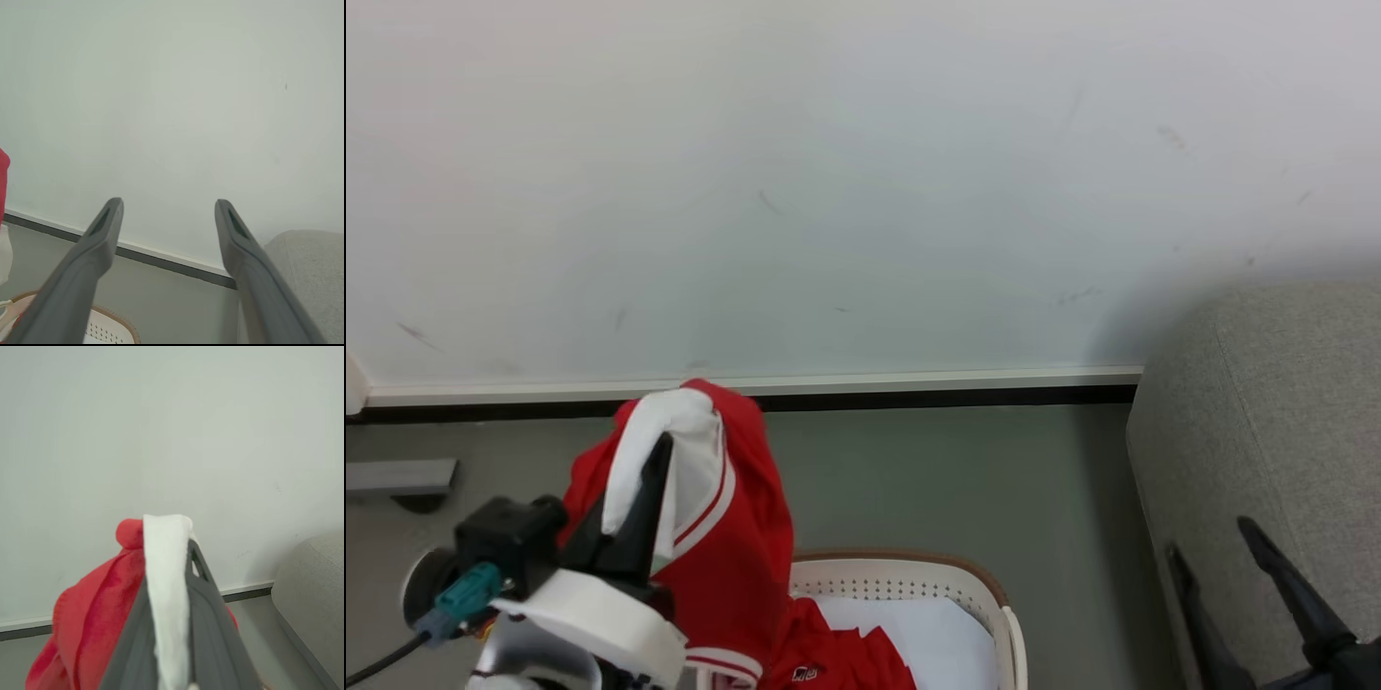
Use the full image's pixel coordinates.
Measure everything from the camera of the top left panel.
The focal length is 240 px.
the spot at pixel [244, 177] distance from lens (centimeters): 60.0
the spot at pixel [6, 100] range from camera (centimeters): 74.8
relative depth the spot at pixel [206, 252] wrt the spot at pixel [310, 218] (centimeters): 12.5
est. distance the spot at pixel [6, 100] to the spot at pixel [206, 252] (centimeters): 80.1
the spot at pixel [152, 70] to the spot at pixel [309, 29] depth separation (centimeters): 11.5
